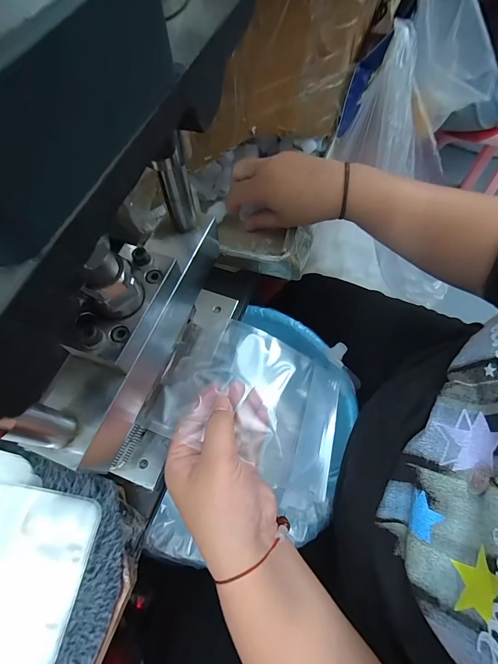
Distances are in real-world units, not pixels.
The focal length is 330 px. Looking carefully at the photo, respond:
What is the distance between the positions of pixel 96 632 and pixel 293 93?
0.53 metres

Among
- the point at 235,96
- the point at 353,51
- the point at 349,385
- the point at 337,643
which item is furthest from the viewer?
the point at 349,385

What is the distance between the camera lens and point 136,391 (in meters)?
0.29

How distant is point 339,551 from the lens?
0.41m

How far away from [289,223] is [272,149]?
0.546ft

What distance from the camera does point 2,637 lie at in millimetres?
267

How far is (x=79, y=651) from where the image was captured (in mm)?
263

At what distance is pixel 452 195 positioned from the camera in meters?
0.36

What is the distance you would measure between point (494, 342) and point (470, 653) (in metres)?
0.22

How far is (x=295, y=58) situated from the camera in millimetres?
326

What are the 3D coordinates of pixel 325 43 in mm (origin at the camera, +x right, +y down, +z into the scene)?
(78, -294, 336)

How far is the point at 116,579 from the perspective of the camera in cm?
28.1

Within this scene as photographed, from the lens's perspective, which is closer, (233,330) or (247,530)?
(247,530)

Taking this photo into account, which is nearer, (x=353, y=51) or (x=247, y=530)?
(x=247, y=530)

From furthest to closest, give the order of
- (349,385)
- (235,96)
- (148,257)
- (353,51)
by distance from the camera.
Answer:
(349,385)
(353,51)
(235,96)
(148,257)

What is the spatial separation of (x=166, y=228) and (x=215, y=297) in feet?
0.48

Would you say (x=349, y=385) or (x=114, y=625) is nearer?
(x=114, y=625)

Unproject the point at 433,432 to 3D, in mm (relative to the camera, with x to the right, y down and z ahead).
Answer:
(165, 90, 295)

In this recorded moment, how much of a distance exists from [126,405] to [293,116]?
1.180ft

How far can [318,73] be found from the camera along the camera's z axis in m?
0.35

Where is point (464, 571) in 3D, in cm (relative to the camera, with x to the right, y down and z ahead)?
(16.2, 18.0, 24.8)

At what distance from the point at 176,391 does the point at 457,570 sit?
0.27 meters

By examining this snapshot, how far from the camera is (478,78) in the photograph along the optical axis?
43.2 centimetres
